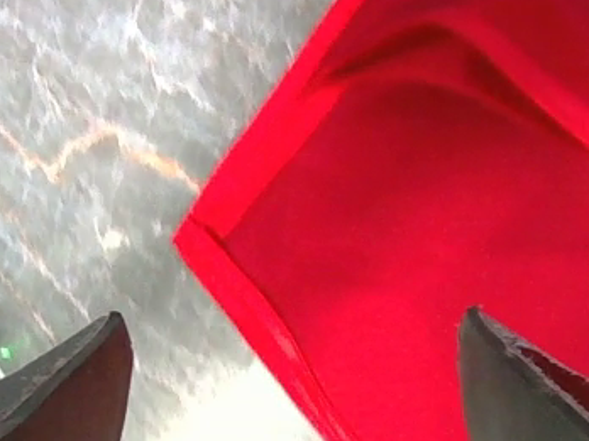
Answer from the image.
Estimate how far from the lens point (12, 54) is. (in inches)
about 13.1 inches

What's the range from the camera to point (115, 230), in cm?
about 30.8 centimetres

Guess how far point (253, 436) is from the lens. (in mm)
about 280 millimetres

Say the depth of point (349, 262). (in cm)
about 24.6 centimetres

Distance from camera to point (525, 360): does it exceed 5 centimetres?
yep

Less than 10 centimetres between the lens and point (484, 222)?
nope

